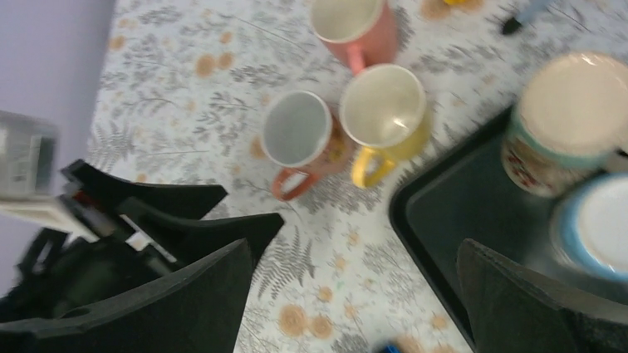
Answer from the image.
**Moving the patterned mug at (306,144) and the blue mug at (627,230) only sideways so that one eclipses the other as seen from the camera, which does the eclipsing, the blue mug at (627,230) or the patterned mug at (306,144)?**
The blue mug.

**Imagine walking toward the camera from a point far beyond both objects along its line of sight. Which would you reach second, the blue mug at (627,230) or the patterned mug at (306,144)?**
The blue mug.

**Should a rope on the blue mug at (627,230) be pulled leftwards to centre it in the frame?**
Yes.

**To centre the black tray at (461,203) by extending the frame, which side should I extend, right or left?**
Right.

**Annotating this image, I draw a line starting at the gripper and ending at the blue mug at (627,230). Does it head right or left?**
Right.

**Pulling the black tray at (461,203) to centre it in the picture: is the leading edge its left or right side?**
Left.

